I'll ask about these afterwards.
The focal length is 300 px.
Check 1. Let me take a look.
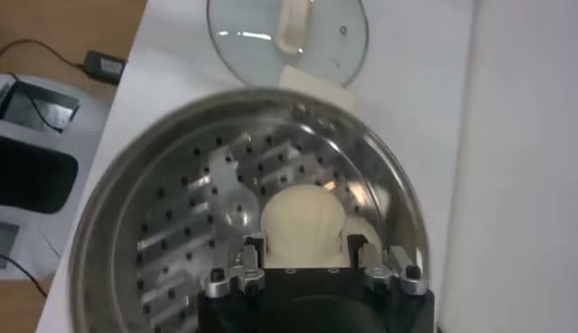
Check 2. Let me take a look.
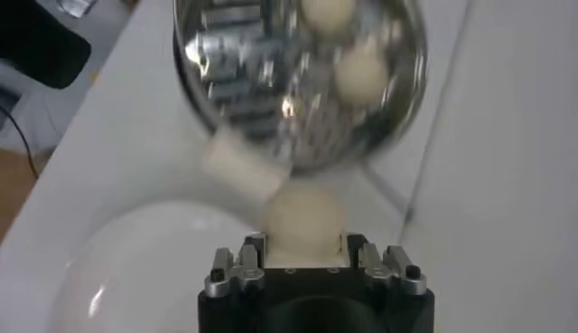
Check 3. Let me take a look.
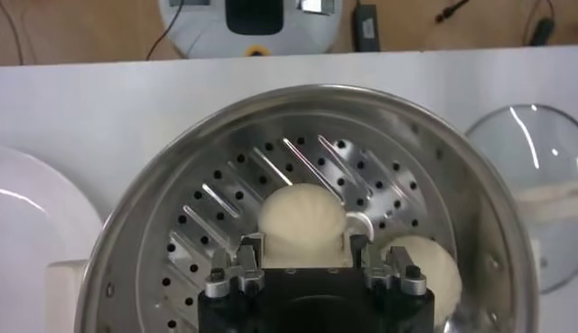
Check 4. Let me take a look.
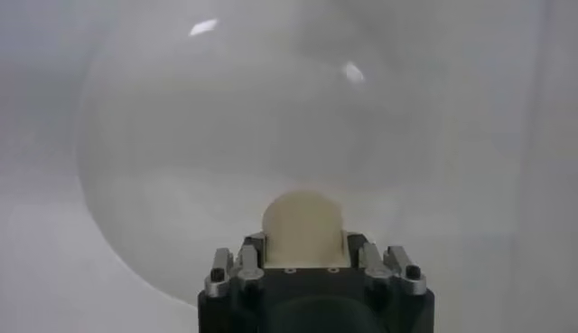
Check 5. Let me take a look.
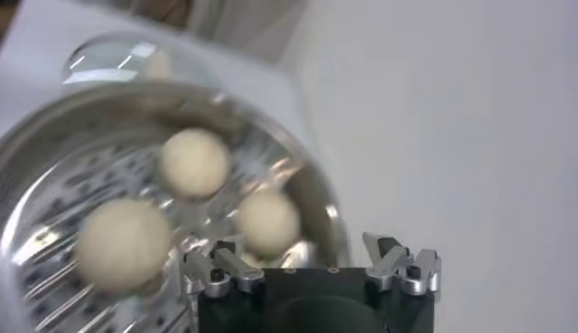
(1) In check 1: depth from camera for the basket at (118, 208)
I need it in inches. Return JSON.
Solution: {"result_in": 10.8}
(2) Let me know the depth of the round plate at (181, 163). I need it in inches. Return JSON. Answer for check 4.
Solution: {"result_in": 11.1}
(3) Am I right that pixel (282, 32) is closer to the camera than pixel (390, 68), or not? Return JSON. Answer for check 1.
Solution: {"result": true}
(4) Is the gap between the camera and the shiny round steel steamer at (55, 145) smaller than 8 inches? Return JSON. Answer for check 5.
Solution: {"result": false}
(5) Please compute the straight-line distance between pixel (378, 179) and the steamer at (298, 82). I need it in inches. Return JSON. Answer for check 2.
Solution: {"result_in": 11.1}
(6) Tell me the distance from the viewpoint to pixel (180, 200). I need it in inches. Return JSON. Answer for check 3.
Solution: {"result_in": 9.5}
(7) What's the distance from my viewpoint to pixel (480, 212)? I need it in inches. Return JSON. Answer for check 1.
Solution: {"result_in": 19.7}
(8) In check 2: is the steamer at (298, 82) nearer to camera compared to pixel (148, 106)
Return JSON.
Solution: {"result": true}
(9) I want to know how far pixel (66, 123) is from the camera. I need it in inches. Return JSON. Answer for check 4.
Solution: {"result_in": 10.4}
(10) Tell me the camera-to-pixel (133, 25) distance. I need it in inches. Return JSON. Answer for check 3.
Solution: {"result_in": 42.9}
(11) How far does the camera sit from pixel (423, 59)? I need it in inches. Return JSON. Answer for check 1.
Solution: {"result_in": 22.2}
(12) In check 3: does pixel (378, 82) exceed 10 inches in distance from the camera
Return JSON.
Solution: {"result": true}
